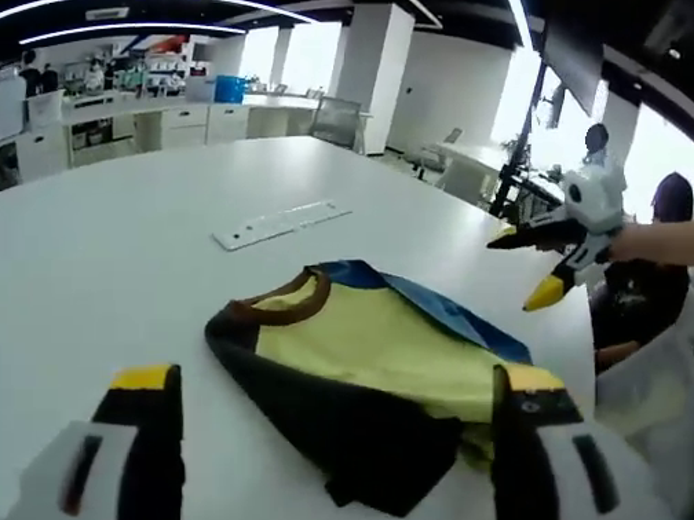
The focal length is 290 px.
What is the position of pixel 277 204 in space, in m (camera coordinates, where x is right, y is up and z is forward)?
(-0.140, 0.112, 0.567)

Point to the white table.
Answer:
(61, 284)

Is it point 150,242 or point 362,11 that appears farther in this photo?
point 362,11

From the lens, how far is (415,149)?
489.8 centimetres

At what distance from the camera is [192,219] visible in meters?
0.452

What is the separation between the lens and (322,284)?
376 mm

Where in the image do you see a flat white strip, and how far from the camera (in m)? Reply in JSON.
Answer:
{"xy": [281, 223], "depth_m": 0.503}

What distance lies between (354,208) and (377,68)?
428.7 centimetres

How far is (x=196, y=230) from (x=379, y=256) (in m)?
0.308

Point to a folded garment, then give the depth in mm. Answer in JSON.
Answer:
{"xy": [364, 350], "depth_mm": 307}

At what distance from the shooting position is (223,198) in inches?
21.22

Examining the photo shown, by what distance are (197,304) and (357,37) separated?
506.8cm

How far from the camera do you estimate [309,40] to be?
15.929 ft

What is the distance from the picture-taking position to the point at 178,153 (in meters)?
0.738

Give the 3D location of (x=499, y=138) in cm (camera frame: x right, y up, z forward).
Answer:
(263.5, 204.5, 417.1)

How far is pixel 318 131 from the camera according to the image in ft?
9.641

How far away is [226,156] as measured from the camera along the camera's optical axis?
780 millimetres

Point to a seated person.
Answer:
(653, 268)

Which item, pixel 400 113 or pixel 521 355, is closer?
pixel 521 355

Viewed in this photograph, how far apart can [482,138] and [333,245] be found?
498.7 centimetres

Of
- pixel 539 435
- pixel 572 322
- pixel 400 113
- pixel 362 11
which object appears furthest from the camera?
pixel 400 113
